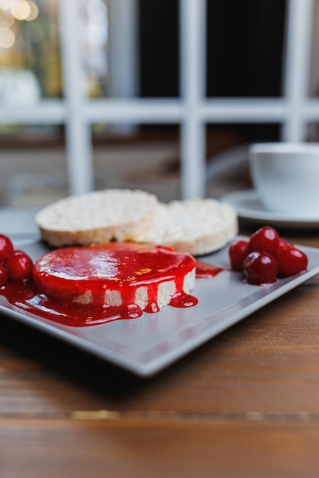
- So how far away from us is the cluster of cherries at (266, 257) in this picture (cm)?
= 41.1
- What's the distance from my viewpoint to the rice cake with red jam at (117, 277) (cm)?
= 36.8
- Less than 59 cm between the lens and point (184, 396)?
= Yes.
